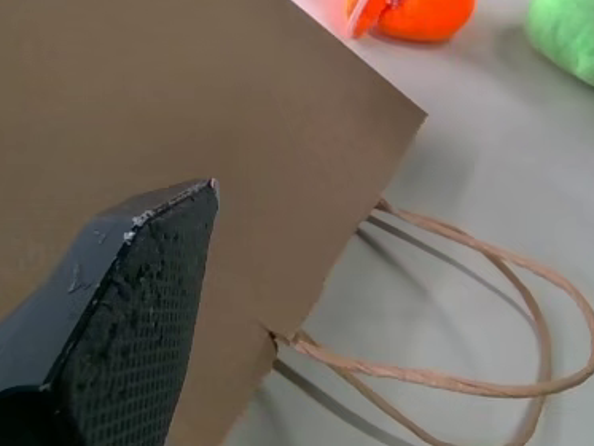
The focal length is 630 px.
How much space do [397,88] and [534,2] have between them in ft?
0.324

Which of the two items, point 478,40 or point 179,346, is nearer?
point 179,346

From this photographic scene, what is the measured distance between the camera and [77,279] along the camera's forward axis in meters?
0.070

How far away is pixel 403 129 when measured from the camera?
0.281 meters

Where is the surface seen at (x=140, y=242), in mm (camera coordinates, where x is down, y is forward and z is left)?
(2, 75, 18)

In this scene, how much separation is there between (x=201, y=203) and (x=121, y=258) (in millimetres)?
28

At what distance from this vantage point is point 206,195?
0.329 ft

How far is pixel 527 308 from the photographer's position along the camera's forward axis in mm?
242

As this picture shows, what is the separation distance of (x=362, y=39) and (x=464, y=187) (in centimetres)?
11.7

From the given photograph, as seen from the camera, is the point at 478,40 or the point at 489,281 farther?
the point at 478,40

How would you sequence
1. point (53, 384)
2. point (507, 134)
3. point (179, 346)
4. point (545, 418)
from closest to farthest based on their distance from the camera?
point (53, 384) → point (179, 346) → point (545, 418) → point (507, 134)

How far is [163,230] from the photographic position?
0.082 m

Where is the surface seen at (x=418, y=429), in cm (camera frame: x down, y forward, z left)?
(6.7, 20.9, -4.0)

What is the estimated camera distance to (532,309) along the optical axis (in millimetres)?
241

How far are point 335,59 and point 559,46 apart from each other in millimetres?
136

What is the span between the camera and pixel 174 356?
8.4 centimetres

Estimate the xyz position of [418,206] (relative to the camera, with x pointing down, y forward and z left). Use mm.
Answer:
(-8, 270, -53)

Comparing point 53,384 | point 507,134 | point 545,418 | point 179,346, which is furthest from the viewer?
point 507,134

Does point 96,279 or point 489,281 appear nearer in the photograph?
point 96,279

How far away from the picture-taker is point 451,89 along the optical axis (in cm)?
32.5

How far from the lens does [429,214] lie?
10.52 inches

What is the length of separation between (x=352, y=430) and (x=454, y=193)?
0.118 meters
